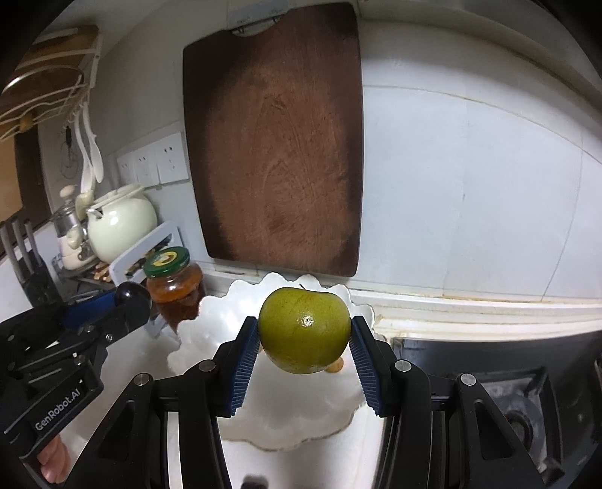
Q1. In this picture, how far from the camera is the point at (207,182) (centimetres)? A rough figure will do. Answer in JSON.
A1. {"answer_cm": 33}

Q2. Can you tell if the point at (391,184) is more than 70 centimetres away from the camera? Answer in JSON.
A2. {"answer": false}

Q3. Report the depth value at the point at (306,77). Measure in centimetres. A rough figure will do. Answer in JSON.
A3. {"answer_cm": 21}

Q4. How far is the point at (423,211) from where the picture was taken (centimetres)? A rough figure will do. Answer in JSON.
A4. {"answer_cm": 29}

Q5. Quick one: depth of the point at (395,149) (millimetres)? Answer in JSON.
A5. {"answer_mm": 258}

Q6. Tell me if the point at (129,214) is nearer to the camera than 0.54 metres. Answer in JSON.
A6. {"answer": true}

